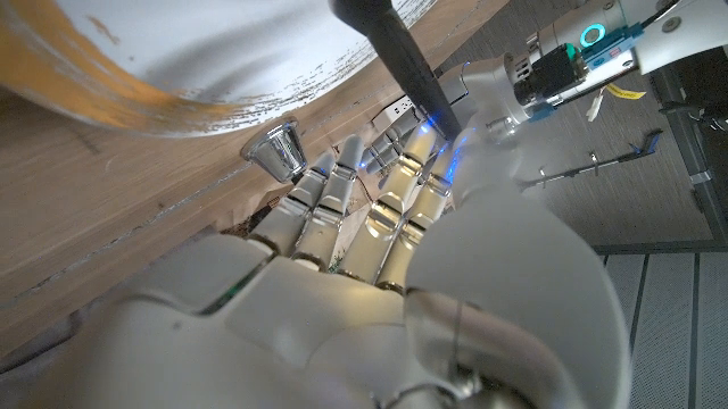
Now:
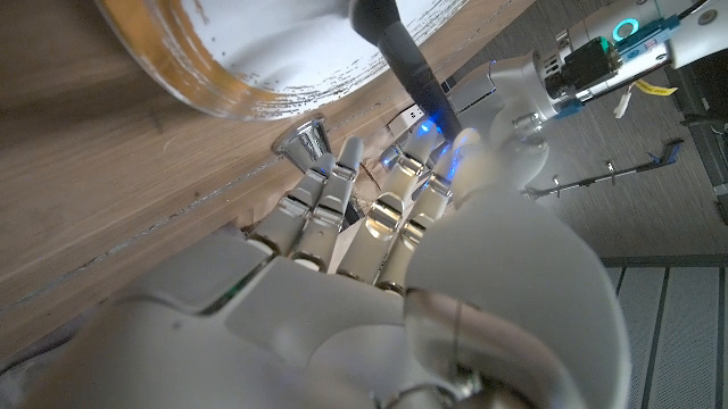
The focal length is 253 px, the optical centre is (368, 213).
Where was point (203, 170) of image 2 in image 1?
[162, 183]
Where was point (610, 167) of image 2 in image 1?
[593, 158]
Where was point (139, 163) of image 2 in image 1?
[77, 184]
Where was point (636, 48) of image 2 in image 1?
[601, 56]
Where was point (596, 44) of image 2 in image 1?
[562, 52]
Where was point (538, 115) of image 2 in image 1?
[511, 119]
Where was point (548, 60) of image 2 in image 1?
[520, 64]
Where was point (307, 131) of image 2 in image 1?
[278, 135]
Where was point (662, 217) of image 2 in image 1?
[642, 206]
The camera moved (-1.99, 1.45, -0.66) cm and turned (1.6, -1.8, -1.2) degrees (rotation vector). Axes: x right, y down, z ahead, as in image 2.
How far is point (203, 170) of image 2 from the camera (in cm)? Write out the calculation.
Same point in image 1: (162, 183)
Lens distortion: small
Without the rotation = (162, 183) rotated by (-1.6, 1.8, 1.2) degrees = (176, 187)
Parallax in x = 176 - 203 = -27 px
Pixels from centre = 176 - 368 = -192 px
Depth = (focal length · move right - pixels from centre · move ahead) / parallax = (253 · (-1.99) - (-192) · (-0.66)) / (-27) = (-503.47 - 126.72) / (-27) = -630.19 / (-27) = 23.3 cm
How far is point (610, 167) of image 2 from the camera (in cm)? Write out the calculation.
Same point in image 1: (593, 158)
Lens distortion: small
Without the rotation = (593, 158) rotated by (-1.6, 1.8, 1.2) degrees = (607, 169)
Parallax in x = 607 - 610 = -3 px, too small to triangulate
Depth by eye ≈ 155.8 cm
